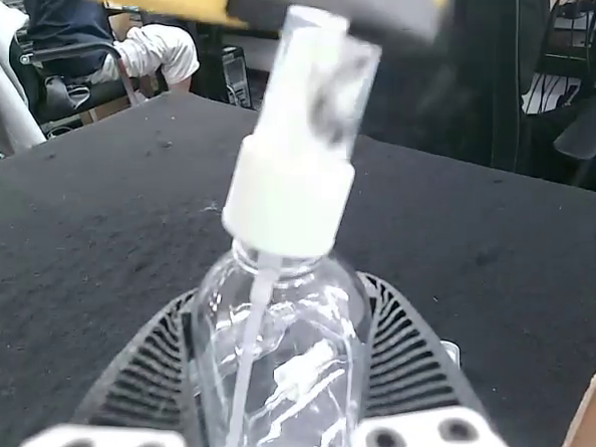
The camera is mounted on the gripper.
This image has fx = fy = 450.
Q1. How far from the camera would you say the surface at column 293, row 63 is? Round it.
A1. 8 cm

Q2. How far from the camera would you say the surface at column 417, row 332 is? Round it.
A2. 10 cm

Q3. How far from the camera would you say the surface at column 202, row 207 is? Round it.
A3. 40 cm

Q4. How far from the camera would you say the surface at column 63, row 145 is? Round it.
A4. 53 cm

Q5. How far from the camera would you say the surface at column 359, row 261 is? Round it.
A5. 33 cm

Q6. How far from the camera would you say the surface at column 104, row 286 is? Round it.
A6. 33 cm

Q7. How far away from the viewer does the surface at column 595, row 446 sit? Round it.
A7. 23 cm

